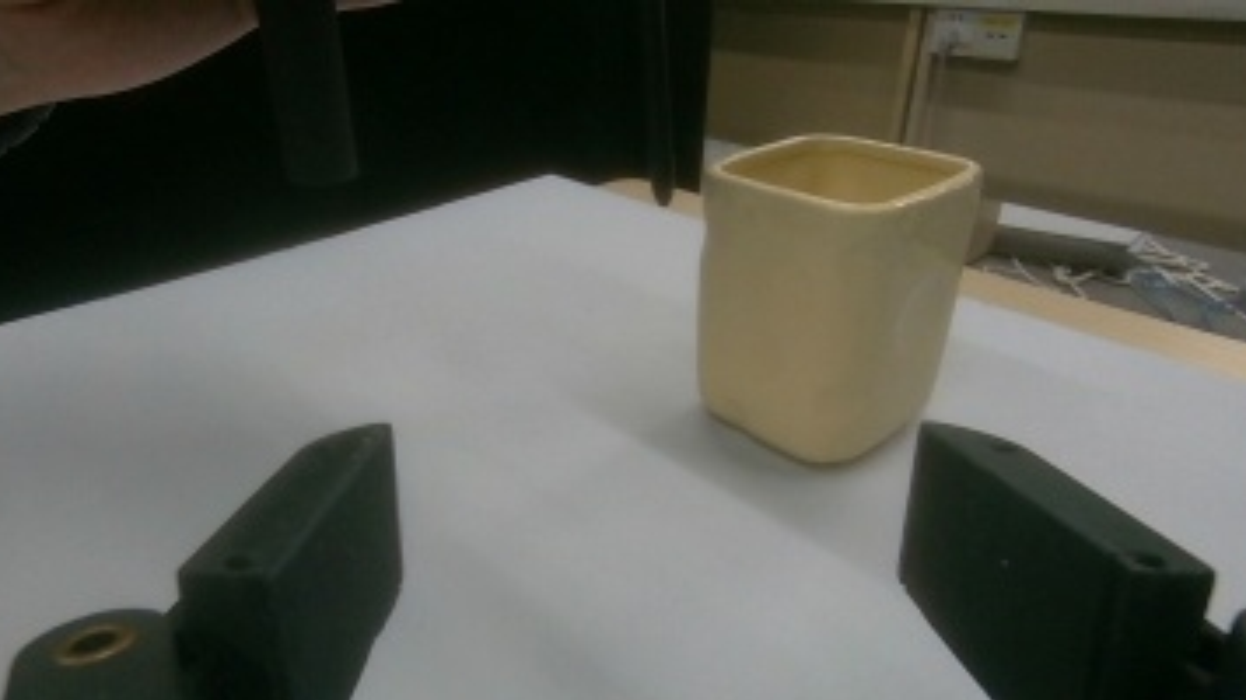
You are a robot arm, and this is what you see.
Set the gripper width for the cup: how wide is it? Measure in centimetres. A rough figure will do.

10 centimeters

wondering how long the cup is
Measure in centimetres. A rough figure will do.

14 centimeters

